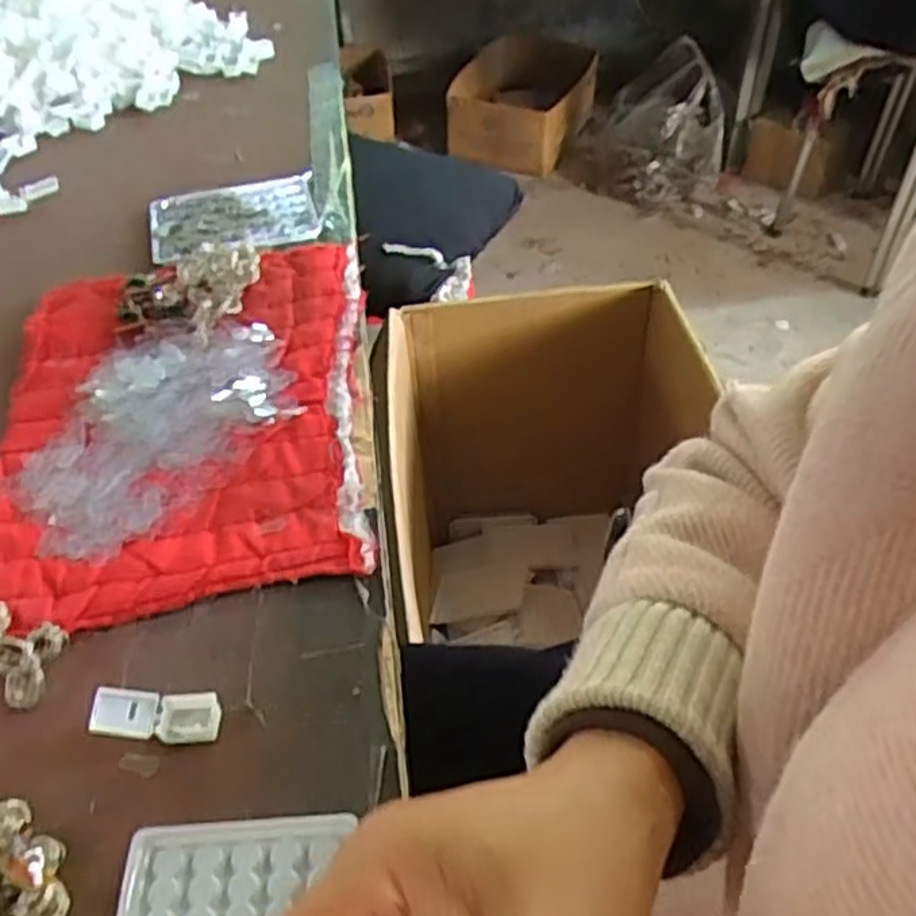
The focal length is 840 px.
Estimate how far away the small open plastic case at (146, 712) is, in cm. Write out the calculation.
Edge pixels: (90, 712), (221, 719)
Physical size ≈ 6.0 cm
Apparent size = sqrt((221 - 90)^2 + (719 - 712)^2) = 131 px
Depth = focal length * physical size / apparent size = 840 * 6.0 / 131 = 38.5 cm
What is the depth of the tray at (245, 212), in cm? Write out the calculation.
Edge pixels: (149, 236), (315, 206)
Physical size ≈ 13.8 cm
Apparent size = sqrt((315 - 149)^2 + (236 - 206)^2) = 169 px
Depth = focal length * physical size / apparent size = 840 * 13.8 / 169 = 68.6 cm
